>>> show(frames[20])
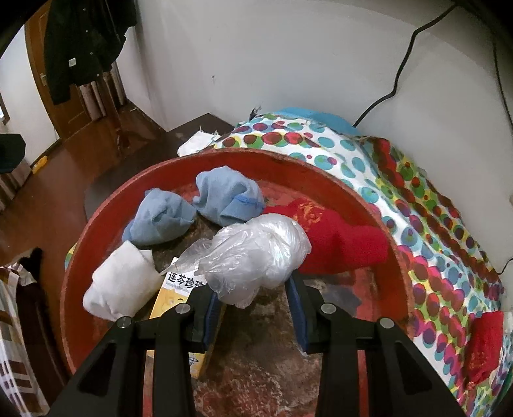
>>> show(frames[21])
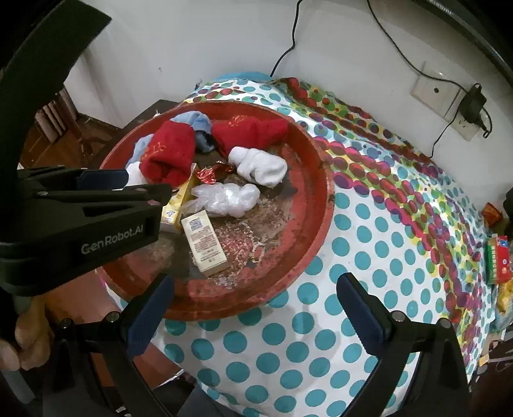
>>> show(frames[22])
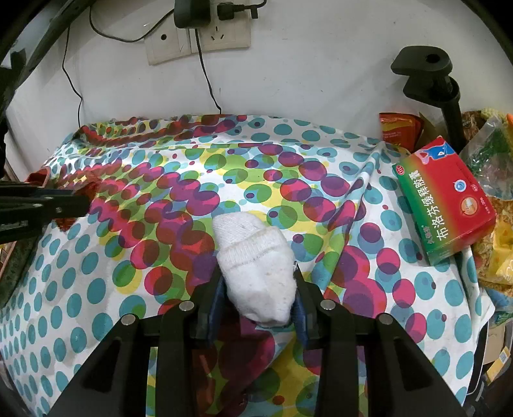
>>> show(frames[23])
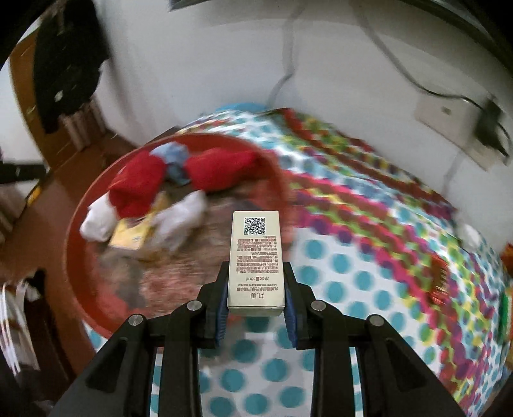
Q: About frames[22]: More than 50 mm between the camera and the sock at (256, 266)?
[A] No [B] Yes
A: B
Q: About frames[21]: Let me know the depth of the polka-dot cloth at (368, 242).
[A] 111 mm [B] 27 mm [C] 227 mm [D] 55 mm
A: C
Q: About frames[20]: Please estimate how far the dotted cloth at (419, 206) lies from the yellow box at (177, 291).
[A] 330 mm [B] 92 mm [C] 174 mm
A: A
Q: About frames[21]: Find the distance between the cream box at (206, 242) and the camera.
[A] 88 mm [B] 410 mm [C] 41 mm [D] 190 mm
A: D
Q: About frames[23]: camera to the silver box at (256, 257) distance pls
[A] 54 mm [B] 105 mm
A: B
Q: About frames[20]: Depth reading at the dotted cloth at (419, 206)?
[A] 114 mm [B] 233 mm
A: B
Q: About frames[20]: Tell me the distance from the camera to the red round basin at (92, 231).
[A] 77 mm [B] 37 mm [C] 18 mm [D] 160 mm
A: D
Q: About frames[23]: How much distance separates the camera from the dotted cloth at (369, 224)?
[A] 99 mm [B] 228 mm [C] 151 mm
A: B
